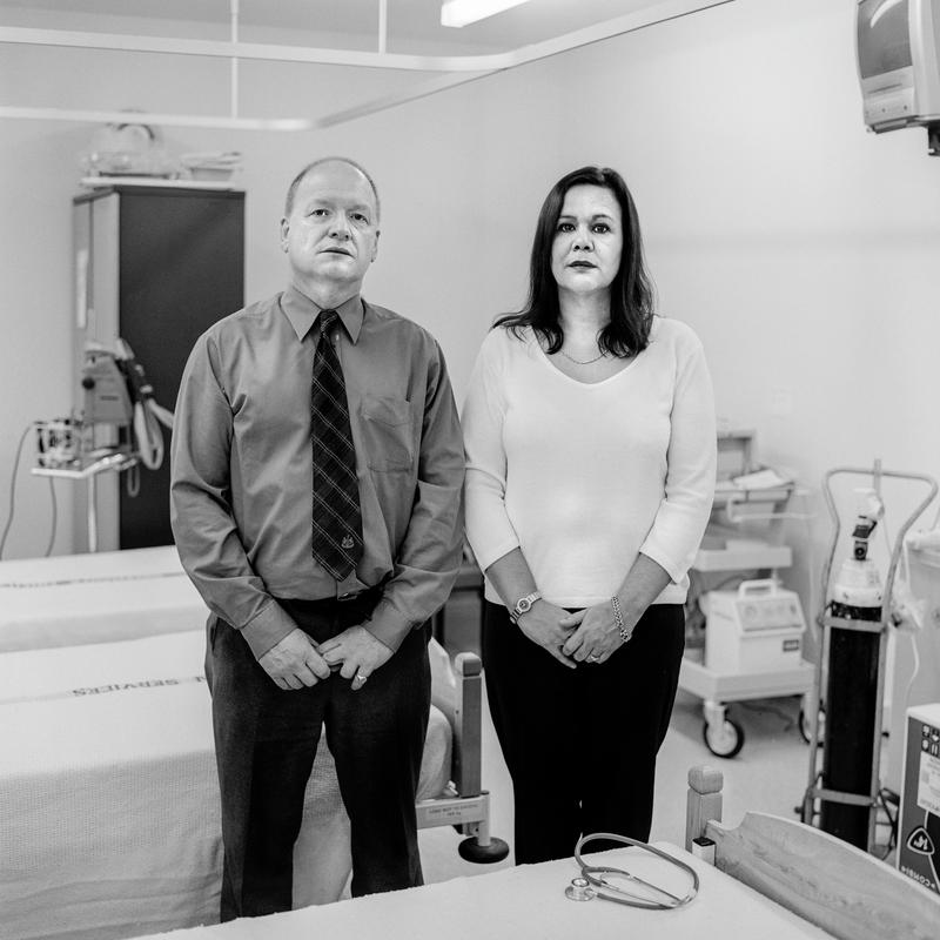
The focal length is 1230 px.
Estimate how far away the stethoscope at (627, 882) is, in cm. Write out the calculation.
Edge pixels: (575, 863), (700, 880)
Actual size ≈ 15.9 cm
Size in the image = √((700 − 575)² + (880 − 863)²) = 126 px
Distance = focal length × actual size ÷ size in the image = 1230 × 15.9 ÷ 126 = 155.2 cm
